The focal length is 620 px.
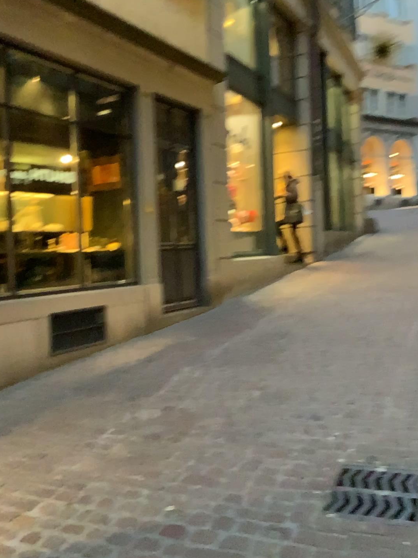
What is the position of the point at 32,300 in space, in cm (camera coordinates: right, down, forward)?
(-137, 17, 480)

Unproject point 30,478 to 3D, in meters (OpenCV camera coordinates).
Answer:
(-0.84, 0.93, 2.94)

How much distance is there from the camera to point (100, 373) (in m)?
4.62

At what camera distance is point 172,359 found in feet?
16.2

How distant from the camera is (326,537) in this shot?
2363 millimetres

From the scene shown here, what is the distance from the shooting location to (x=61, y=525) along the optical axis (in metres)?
2.52

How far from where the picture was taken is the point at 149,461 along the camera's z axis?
309cm

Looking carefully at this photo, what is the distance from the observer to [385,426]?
339 cm

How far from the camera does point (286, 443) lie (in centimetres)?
324

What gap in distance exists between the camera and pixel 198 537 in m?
2.39

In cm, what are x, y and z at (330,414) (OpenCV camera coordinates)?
(69, 77, 361)

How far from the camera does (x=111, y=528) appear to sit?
2.48 metres

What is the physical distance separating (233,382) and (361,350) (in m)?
1.15
